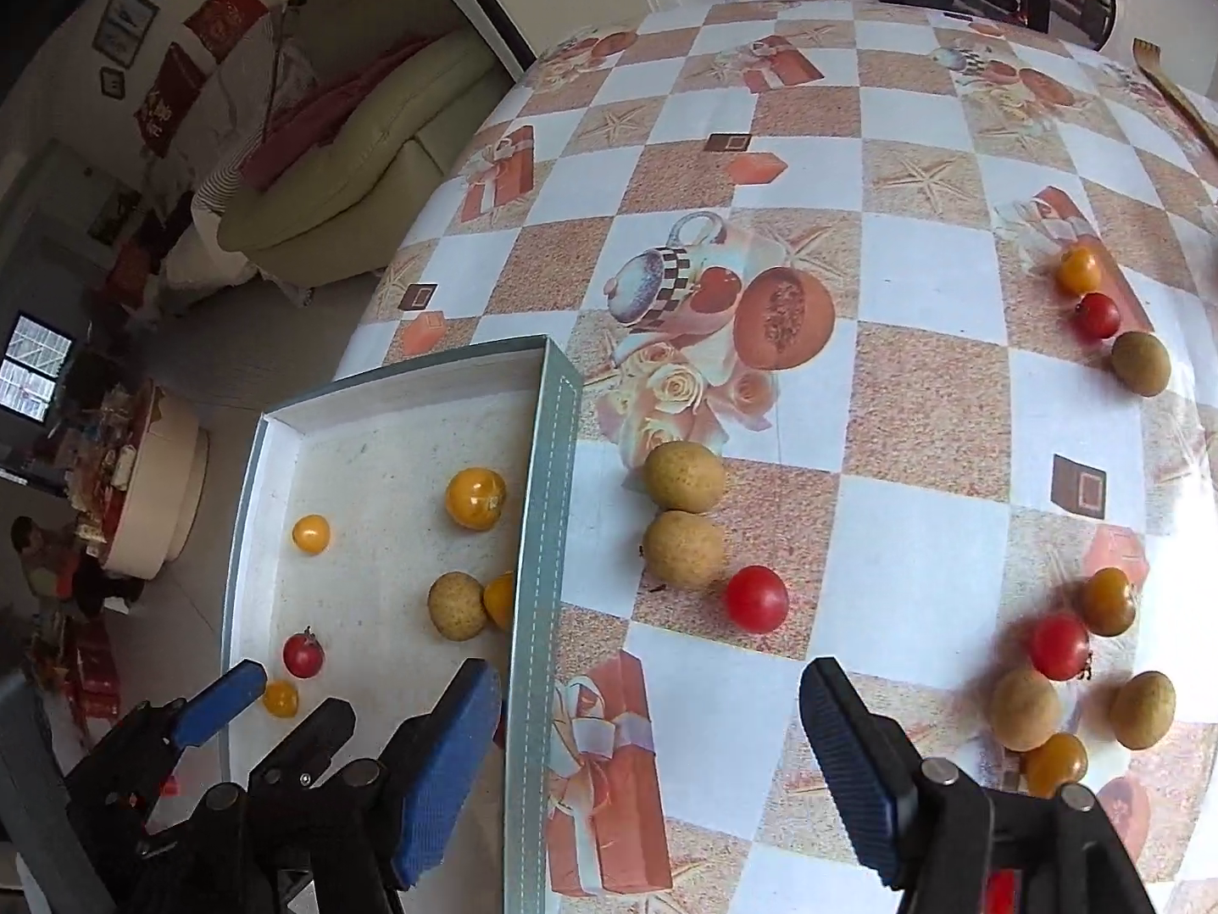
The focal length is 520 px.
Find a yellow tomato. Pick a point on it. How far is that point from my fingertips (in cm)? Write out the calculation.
Where the fingertips would meet: pixel (652, 677), depth ≈ 12.9 cm
Yellow tomato: pixel (475, 496), depth ≈ 19.6 cm
Ahead = object depth − fingertip depth = 19.6 − 12.9 = 6.7 cm
Right of the fingertips ≈ -6.9 cm
Down from the fingertips ≈ -5.1 cm
Distance = √(ahead² + right² + down²) = √(6.7² + (-6.9)² + (-5.1)²) = 10.9 cm
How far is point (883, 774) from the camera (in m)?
0.073
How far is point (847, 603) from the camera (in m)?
0.164
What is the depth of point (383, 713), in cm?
20.9
